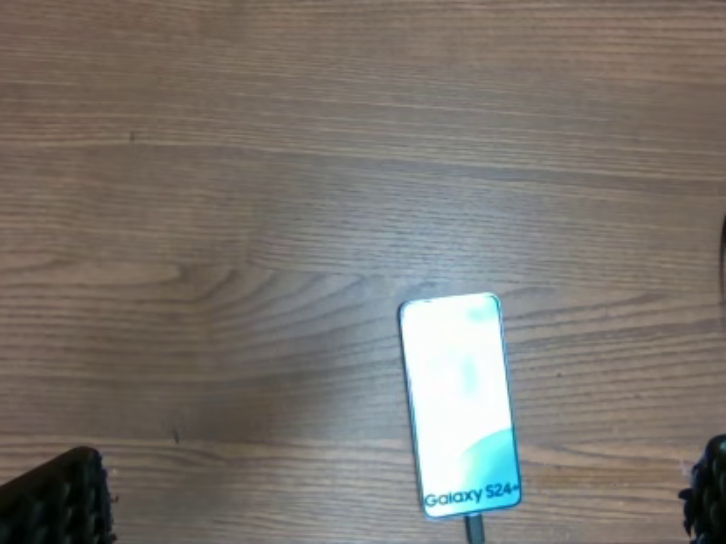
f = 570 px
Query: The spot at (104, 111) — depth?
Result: Around 16.5 inches
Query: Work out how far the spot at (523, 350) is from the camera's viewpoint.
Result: Around 16.9 inches
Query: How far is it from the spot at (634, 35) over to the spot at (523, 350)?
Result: Around 11.0 inches
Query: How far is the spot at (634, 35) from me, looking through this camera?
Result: Around 18.3 inches
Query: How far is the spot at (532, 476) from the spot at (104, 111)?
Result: Around 16.4 inches
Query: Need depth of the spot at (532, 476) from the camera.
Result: Around 16.6 inches
